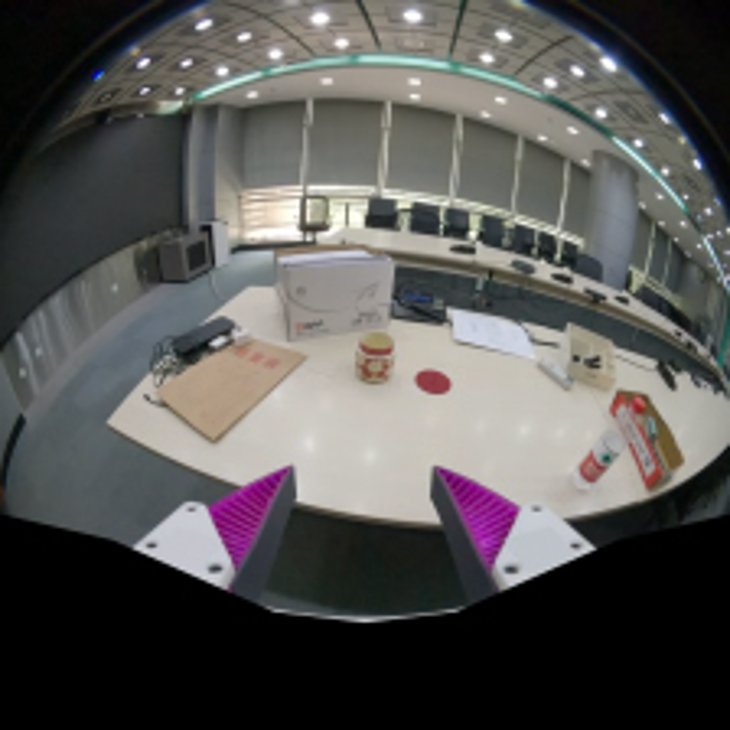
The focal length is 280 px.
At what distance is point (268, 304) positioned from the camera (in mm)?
987

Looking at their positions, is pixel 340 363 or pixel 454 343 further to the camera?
pixel 454 343

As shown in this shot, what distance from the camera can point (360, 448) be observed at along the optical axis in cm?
51.1

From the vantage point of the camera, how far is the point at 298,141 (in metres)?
3.774

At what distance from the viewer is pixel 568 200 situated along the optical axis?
4.277m

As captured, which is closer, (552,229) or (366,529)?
(366,529)

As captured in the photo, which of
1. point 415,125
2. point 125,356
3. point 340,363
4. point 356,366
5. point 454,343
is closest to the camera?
point 356,366

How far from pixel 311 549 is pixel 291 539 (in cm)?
9.8

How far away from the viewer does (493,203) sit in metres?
4.594

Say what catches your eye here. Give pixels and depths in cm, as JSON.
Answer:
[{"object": "counter", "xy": [392, 431], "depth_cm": 54.8}, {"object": "red coaster", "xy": [438, 382], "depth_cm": 68.3}, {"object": "small cup", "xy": [376, 353], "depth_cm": 62.3}]

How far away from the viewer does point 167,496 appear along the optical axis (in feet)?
3.348

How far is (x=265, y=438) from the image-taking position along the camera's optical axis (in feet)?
1.659

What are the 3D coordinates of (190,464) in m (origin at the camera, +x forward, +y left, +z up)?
(0.429, 0.327, -0.187)

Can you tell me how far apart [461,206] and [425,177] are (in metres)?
0.905

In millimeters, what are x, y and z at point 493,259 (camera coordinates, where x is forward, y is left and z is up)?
(2009, -1015, 835)

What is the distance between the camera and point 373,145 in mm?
3937

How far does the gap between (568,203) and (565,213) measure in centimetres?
28.3

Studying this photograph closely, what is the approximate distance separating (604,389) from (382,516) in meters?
0.849
